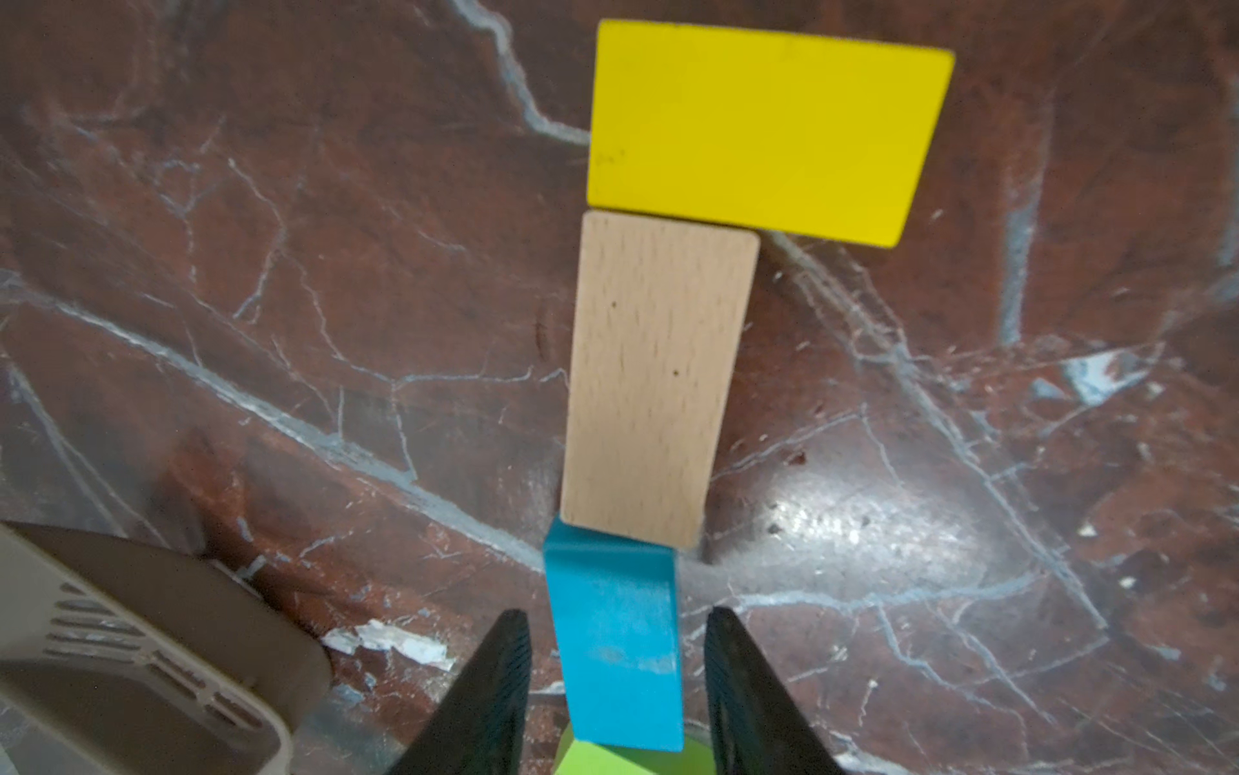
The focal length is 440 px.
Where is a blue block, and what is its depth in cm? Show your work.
Location: (614, 638)
Edge pixels: (556, 638), (677, 632)
Size in the image = √((677 − 556)² + (638 − 632)²) = 121 px
Physical size ≈ 2.9 cm
Depth = focal length × physical size / size in the image = 440 × 2.9 / 121 = 10.5 cm
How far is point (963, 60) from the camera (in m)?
0.07
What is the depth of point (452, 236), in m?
0.09
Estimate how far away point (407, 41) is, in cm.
8.1
